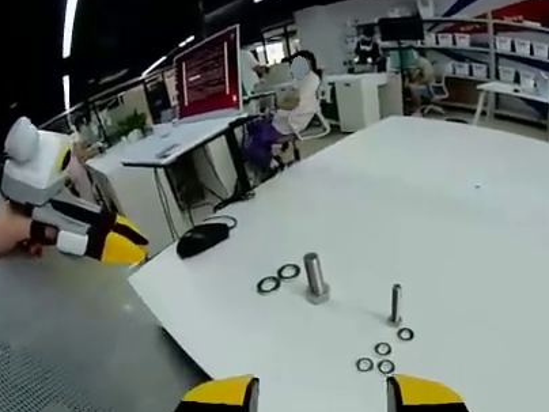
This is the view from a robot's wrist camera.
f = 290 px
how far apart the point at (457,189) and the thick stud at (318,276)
About 0.396 m.

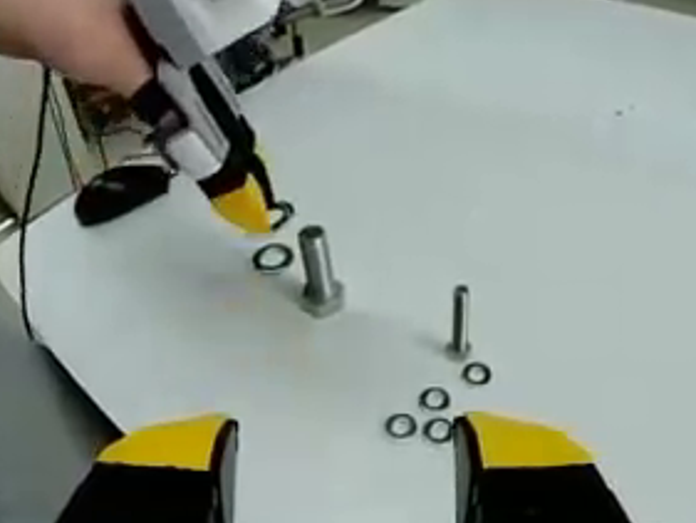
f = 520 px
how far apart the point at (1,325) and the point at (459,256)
About 0.423 m.

